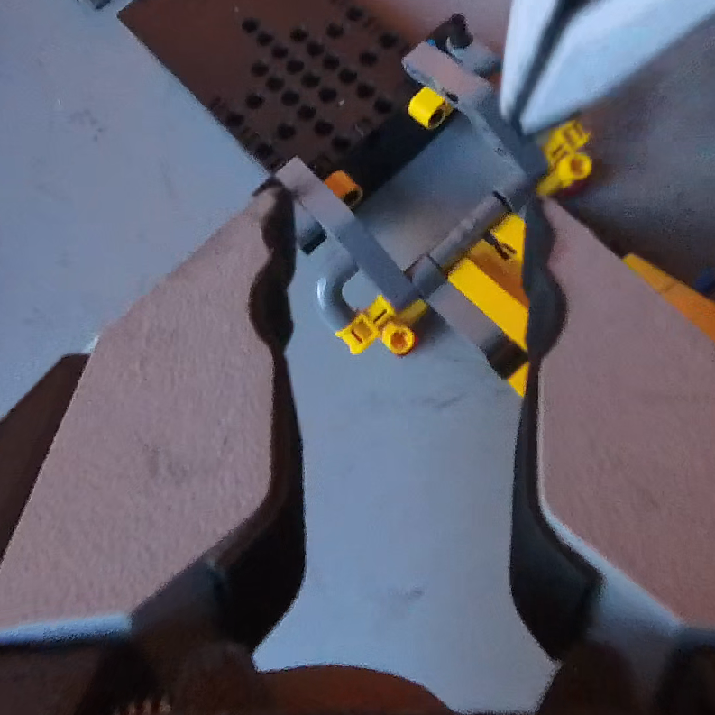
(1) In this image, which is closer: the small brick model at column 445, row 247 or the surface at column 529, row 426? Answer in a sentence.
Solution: The small brick model at column 445, row 247 and the surface at column 529, row 426 differ in depth, and the closer of them is the surface at column 529, row 426.
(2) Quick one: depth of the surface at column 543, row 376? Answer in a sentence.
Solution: The depth of the surface at column 543, row 376 is 9.0 centimetres.
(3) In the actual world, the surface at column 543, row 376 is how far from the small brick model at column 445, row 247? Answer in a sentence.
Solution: The small brick model at column 445, row 247 lies at a distance from the surface at column 543, row 376 of about 9.9 centimetres.
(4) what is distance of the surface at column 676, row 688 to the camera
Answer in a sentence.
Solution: The camera sees the surface at column 676, row 688 at a depth of 6.6 centimetres.
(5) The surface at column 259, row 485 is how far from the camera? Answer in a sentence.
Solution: The camera's distance to the surface at column 259, row 485 comes out to 7.9 centimetres.
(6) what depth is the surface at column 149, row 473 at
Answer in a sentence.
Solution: The surface at column 149, row 473 appears at a camera distance of 8.1 centimetres.
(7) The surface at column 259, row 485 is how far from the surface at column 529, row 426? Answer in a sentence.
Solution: In the real scene, the surface at column 529, row 426 and the surface at column 259, row 485 are separated by 3.1 centimetres, point to point.
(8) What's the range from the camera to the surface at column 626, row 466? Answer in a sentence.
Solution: The range from the camera to the surface at column 626, row 466 is 7.8 centimetres.
